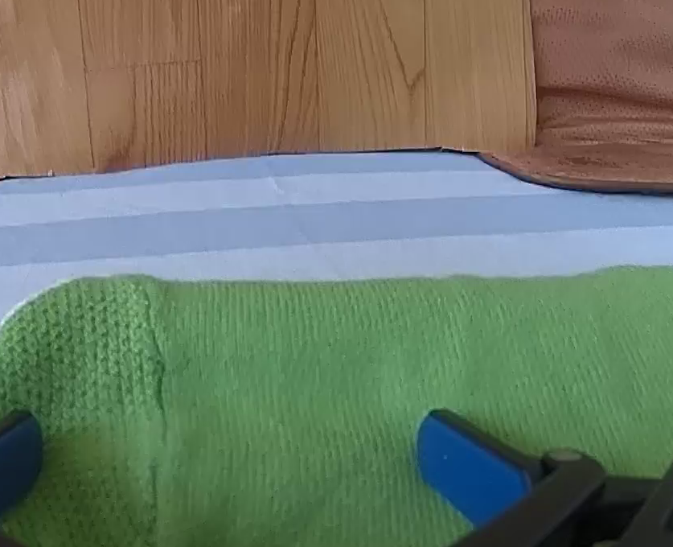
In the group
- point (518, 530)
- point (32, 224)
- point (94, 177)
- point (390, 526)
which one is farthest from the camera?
point (94, 177)

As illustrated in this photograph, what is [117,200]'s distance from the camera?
0.363m

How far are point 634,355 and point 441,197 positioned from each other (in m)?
0.237

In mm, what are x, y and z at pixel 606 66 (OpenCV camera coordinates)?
(249, -183, 483)

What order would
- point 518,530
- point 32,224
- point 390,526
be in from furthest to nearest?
point 32,224
point 390,526
point 518,530

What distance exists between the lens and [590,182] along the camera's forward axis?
0.416 meters

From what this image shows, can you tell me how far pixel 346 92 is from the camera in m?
0.451

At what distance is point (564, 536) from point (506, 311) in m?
0.100

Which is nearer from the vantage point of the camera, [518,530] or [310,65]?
[518,530]

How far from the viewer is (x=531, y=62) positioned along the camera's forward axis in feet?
1.522

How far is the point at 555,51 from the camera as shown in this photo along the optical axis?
46.8cm

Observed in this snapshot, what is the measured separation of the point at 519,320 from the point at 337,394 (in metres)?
0.060

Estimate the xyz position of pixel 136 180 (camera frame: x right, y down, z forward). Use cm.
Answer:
(-13.7, -6.5, 39.7)

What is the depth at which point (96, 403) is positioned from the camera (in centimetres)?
14.1

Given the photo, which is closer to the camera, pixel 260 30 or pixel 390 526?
pixel 390 526

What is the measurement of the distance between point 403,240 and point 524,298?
0.507ft

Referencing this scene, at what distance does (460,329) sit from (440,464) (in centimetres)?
4.9

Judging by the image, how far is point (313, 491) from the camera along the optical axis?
135mm

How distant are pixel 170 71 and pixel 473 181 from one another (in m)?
0.233

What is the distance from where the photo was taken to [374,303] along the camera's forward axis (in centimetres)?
17.1

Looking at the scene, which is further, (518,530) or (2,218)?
(2,218)

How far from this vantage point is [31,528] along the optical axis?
11.4 cm

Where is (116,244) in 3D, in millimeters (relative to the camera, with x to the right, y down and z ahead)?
(-117, -16, 308)
